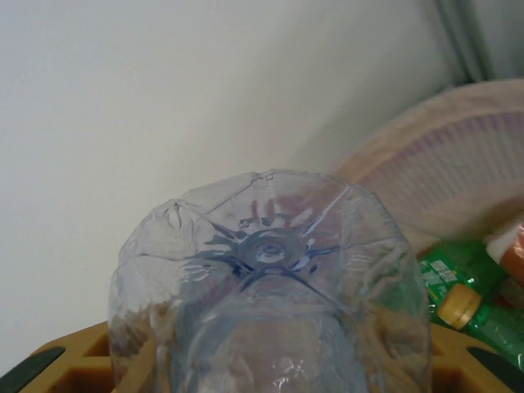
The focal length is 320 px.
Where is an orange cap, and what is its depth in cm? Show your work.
Position in the image: (461, 303)
Endpoints: (447, 323), (471, 289)
Size in pixels = sqrt((471 - 447)^2 + (323 - 289)^2) = 42 px
True size ≈ 3.1 cm
Depth = focal length * true size / size in pixels = 320 * 3.1 / 42 = 23.6 cm
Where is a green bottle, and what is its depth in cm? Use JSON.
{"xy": [495, 325], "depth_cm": 21.9}
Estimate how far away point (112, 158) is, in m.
0.42
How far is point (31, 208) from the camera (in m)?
0.42
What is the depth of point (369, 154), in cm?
21.1
